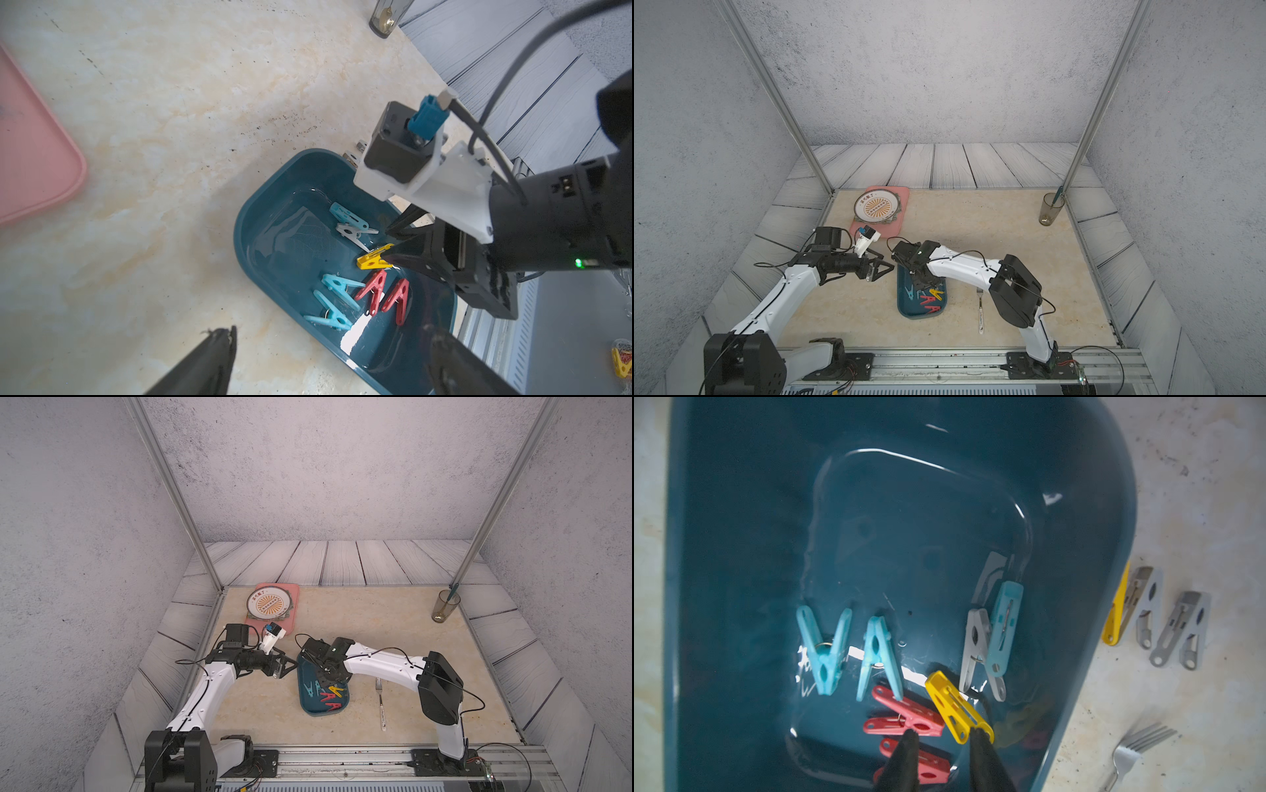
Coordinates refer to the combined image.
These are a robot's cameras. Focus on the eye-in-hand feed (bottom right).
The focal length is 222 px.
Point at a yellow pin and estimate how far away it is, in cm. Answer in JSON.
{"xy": [955, 704], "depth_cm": 15.1}
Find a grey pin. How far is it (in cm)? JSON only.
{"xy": [975, 643], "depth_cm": 14.7}
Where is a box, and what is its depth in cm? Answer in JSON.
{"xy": [736, 533], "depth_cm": 9.0}
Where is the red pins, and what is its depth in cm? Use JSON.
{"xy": [907, 718], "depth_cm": 15.5}
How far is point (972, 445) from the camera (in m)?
0.116
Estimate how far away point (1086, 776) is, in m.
0.189
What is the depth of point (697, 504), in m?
0.075
